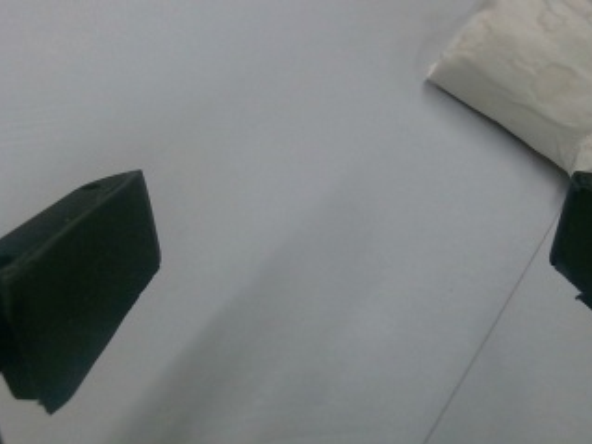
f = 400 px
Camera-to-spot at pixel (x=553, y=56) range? 180 millimetres
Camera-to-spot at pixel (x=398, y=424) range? 133 millimetres
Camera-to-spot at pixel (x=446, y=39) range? 236 millimetres
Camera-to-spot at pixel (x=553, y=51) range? 180 millimetres
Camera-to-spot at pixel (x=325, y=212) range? 170 millimetres
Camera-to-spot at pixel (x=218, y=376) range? 139 millimetres
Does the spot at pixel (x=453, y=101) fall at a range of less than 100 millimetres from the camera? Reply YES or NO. NO
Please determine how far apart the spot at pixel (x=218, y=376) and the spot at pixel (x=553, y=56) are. 201 millimetres
